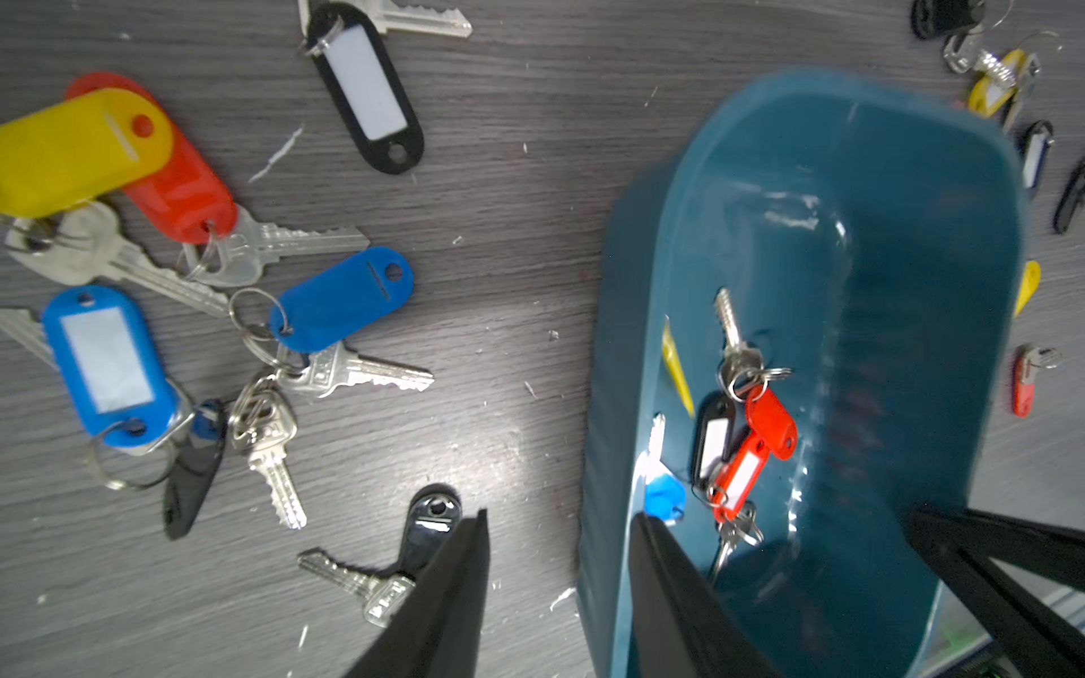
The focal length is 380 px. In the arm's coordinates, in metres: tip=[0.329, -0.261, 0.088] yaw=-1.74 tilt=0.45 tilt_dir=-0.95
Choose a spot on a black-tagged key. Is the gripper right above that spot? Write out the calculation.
Black-tagged key: pixel (344, 46)
Going straight down, the gripper lands at: (496, 426)
Error right in the picture ≈ -0.047 m
Error up in the picture ≈ 0.130 m
Picture right, in the arm's axes = (cos(yaw), sin(yaw)) = (cos(-1.74), sin(-1.74)) = (-0.168, -0.986)
Picture up, in the arm's axes = (-sin(yaw), cos(yaw)) = (0.986, -0.168)
Move = error right × picture right + error up × picture up = -0.047 × (-0.168, -0.986) + 0.130 × (0.986, -0.168) = (0.136, 0.025) m
New position = tip + move = (0.329, -0.261) + (0.136, 0.025) = (0.465, -0.236) m
Distance to move = √(0.136² + 0.025²) = 0.138 m
Lined up (within 0.02 m)? 0.138 ≥ 0.02, so no
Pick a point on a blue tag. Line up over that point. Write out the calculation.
Blue tag: pixel (352, 295)
Going straight down, the gripper lands at: (496, 426)
Error right in the picture ≈ -0.051 m
Error up in the picture ≈ 0.055 m
Picture right, in the arm's axes = (cos(yaw), sin(yaw)) = (cos(-1.74), sin(-1.74)) = (-0.168, -0.986)
Picture up, in the arm's axes = (-sin(yaw), cos(yaw)) = (0.986, -0.168)
Move = error right × picture right + error up × picture up = -0.051 × (-0.168, -0.986) + 0.055 × (0.986, -0.168) = (0.063, 0.041) m
New position = tip + move = (0.329, -0.261) + (0.063, 0.041) = (0.392, -0.220) m
Distance to move = √(0.063² + 0.041²) = 0.075 m
Lined up already (within 0.02 m)? 0.075 ≥ 0.02, so no
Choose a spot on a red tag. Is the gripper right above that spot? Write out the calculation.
Red tag: pixel (186, 201)
Going straight down, the gripper lands at: (496, 426)
Error right in the picture ≈ -0.093 m
Error up in the picture ≈ 0.082 m
Picture right, in the arm's axes = (cos(yaw), sin(yaw)) = (cos(-1.74), sin(-1.74)) = (-0.168, -0.986)
Picture up, in the arm's axes = (-sin(yaw), cos(yaw)) = (0.986, -0.168)
Move = error right × picture right + error up × picture up = -0.093 × (-0.168, -0.986) + 0.082 × (0.986, -0.168) = (0.096, 0.078) m
New position = tip + move = (0.329, -0.261) + (0.096, 0.078) = (0.425, -0.183) m
Distance to move = √(0.096² + 0.078²) = 0.124 m
Lined up (within 0.02 m)? 0.124 ≥ 0.02, so no
